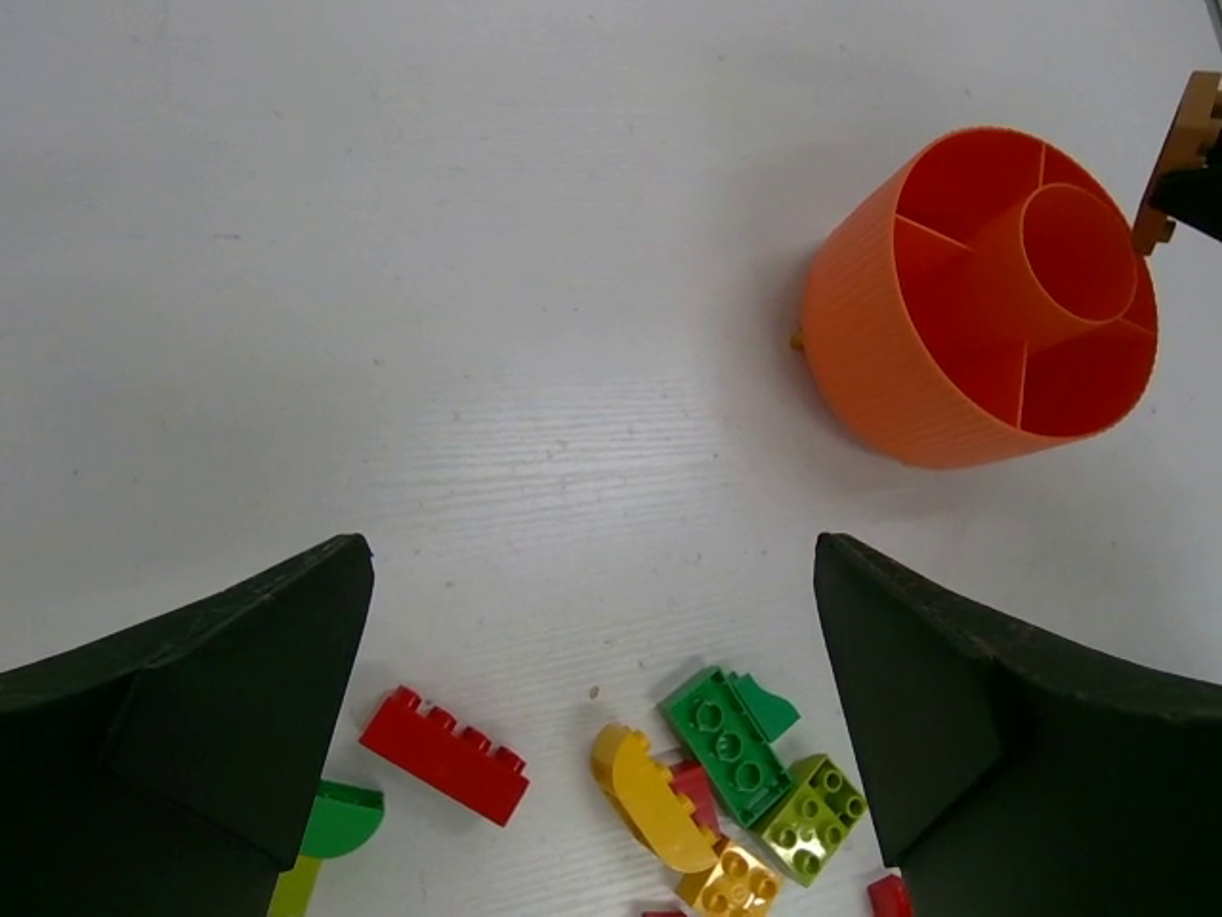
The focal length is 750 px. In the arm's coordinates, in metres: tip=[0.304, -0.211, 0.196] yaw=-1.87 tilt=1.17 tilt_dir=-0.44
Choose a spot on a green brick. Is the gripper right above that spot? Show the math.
Green brick: pixel (707, 715)
Going straight down, the gripper lands at: (476, 613)
Offset right in the image ≈ 0.103 m
Offset up in the image ≈ -0.045 m
Image right, in the arm's axes = (cos(yaw), sin(yaw)) = (cos(-1.87), sin(-1.87)) = (-0.295, -0.956)
Image up, in the arm's axes = (-sin(yaw), cos(yaw)) = (0.956, -0.295)
Move = offset right * image right + offset up * image up = 0.103 * (-0.295, -0.956) + (-0.045) * (0.956, -0.295) = (-0.073, -0.085) m
Goal = tip + move = (0.304, -0.211) + (-0.073, -0.085) = (0.231, -0.296) m
Length of the move = sqrt((-0.073)^2 + (-0.085)^2) = 0.112 m
Lined up (within 0.02 m)? 0.112 >= 0.02, so no
